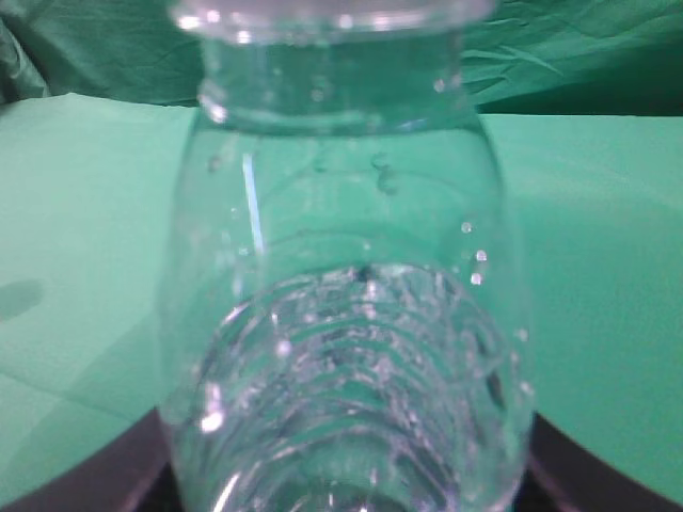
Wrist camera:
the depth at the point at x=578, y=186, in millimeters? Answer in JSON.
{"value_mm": 325}

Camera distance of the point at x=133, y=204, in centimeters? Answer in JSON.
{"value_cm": 40.5}

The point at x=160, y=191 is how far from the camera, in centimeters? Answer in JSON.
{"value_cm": 41.7}

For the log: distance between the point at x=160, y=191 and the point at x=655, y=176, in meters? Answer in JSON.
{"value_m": 0.347}

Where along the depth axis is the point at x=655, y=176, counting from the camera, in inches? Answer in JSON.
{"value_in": 12.5}

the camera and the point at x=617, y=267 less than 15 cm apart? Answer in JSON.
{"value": false}

